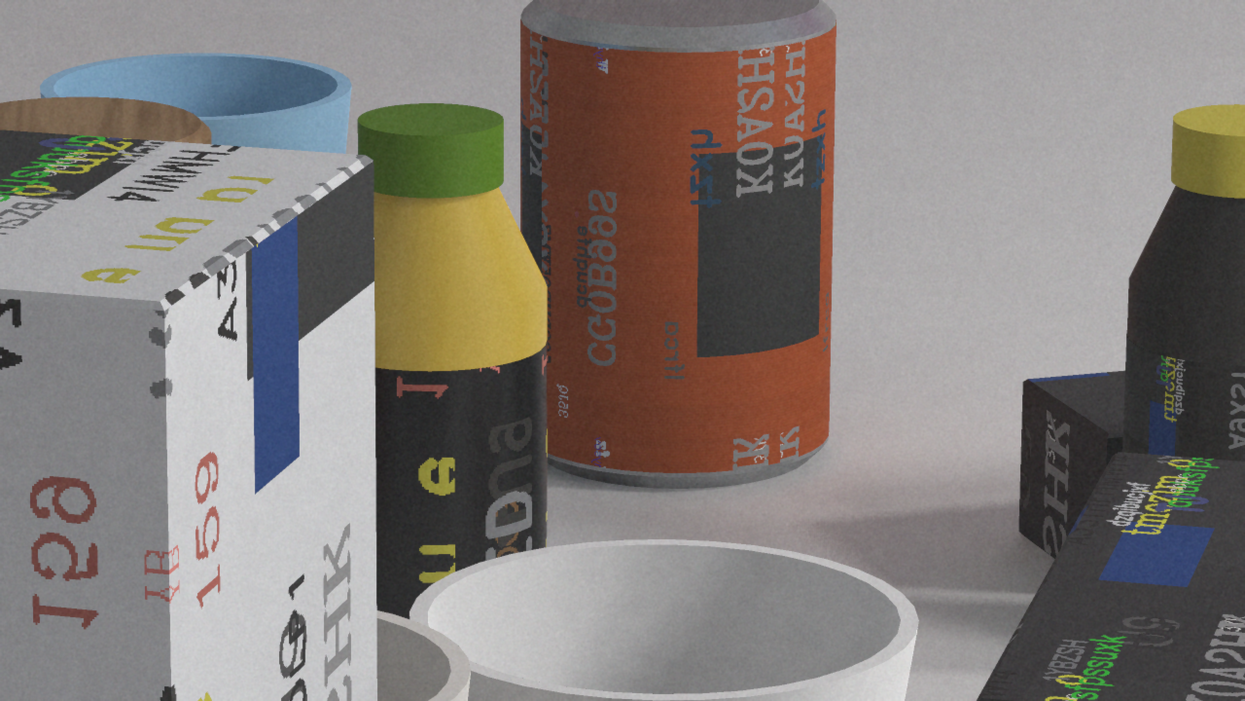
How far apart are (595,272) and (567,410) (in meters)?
0.036

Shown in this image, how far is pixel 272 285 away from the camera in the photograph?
1.925ft

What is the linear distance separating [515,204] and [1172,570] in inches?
35.24

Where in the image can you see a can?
(681, 233)

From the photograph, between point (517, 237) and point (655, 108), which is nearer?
point (517, 237)

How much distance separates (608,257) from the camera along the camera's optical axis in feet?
3.906

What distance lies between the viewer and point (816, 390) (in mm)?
1217

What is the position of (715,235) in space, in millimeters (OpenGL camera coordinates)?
(21, 27, -1186)

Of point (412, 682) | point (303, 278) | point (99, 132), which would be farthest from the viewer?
point (99, 132)

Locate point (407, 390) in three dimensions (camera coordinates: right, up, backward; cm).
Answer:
(-4.4, -0.8, -104.8)

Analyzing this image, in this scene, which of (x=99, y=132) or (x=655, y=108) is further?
(x=655, y=108)

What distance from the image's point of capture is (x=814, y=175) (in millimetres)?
1200

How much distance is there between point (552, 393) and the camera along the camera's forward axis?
47.64 inches

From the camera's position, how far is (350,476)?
2.037 feet

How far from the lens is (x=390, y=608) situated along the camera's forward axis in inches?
41.80

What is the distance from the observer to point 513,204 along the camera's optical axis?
1.473 m

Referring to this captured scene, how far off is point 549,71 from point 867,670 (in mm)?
390

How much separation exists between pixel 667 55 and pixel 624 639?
1.018 feet
